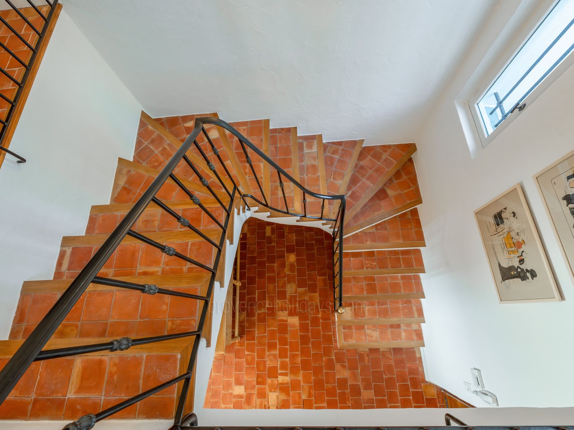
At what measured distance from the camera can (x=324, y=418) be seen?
3.77 feet

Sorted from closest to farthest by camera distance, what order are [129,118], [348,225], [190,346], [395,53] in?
[190,346] → [395,53] → [129,118] → [348,225]

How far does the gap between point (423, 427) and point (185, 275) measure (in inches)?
52.7

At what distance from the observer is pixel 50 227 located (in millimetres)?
1838

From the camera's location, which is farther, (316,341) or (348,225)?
(316,341)

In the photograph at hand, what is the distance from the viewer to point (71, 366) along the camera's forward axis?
1.34 meters

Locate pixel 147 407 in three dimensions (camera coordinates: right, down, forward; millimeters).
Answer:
(-653, 902, 1245)

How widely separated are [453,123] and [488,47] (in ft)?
2.05

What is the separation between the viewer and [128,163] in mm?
2490

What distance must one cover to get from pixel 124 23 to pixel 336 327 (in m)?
3.92

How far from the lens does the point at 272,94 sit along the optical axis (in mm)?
2764

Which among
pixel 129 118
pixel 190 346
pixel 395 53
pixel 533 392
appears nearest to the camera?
pixel 190 346

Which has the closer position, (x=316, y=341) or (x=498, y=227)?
(x=498, y=227)

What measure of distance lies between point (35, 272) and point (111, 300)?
63 cm

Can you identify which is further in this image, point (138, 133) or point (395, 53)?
point (138, 133)

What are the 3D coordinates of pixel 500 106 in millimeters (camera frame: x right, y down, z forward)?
(1612, -822, 2010)

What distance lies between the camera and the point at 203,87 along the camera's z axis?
8.83 feet

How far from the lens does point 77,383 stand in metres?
1.30

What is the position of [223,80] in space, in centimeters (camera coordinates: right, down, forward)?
(-62, -132, 260)

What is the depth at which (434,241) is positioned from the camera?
9.75ft

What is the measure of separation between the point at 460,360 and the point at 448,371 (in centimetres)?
41

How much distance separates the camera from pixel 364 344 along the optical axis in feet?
10.8

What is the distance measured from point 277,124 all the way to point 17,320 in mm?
2803
